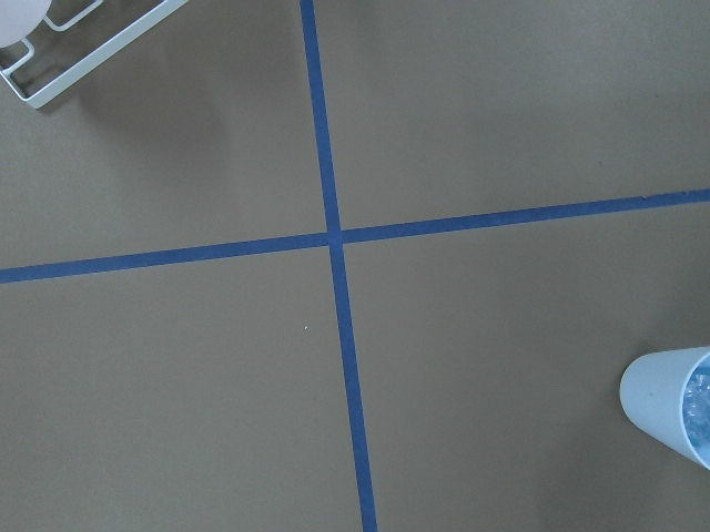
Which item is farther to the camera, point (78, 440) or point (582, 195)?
point (582, 195)

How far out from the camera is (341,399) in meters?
0.367

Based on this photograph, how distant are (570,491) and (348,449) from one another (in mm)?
161

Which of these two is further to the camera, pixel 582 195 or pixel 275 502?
pixel 582 195

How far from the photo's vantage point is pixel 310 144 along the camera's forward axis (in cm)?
38.1

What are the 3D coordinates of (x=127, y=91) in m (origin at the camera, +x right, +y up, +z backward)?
(-0.168, 0.131, -0.380)

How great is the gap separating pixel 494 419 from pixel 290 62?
0.302 m

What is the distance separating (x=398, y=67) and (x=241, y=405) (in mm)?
274

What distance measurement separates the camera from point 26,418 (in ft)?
1.175

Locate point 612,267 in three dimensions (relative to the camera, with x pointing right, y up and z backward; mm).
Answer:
(190, 1, -382)

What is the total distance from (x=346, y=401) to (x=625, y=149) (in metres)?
0.281

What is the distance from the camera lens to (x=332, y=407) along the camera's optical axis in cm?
36.6

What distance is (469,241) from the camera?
37.9 cm

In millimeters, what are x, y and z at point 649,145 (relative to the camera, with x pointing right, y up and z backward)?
(223, 94, -391)

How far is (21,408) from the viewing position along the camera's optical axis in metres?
0.358

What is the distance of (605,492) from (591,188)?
8.70 inches

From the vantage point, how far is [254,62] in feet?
1.263

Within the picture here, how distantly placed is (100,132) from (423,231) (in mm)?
247

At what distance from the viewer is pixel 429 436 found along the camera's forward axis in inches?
14.46

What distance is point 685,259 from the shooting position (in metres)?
0.384
